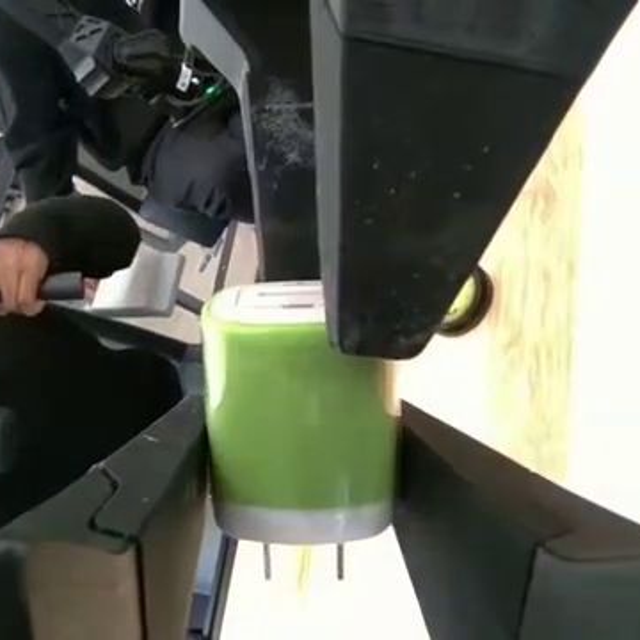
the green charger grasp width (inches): 1.2
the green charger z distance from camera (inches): 3.3
